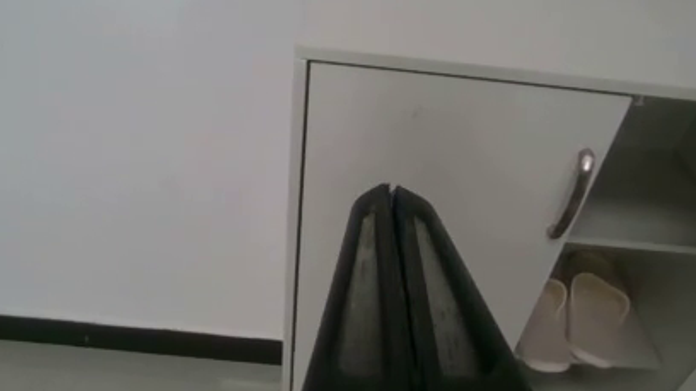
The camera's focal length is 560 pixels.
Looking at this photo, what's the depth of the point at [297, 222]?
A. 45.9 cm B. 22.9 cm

A

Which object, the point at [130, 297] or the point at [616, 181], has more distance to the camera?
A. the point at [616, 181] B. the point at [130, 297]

B

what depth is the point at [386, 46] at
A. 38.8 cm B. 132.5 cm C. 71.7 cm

A

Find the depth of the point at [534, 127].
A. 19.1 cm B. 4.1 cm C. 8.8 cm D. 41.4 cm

D

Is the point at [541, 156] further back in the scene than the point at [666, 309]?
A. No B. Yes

A

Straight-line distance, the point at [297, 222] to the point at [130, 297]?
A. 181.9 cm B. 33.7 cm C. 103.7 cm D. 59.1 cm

D

